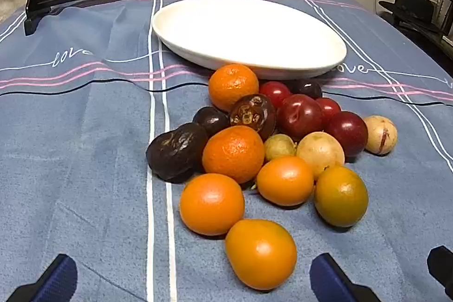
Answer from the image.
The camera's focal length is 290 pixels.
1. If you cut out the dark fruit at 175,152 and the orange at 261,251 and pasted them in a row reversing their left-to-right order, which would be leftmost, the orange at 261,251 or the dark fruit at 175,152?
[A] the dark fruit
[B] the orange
[B]
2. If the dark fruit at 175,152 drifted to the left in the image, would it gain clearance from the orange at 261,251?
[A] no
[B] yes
[B]
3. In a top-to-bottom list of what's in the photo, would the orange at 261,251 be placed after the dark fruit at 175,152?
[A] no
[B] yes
[B]
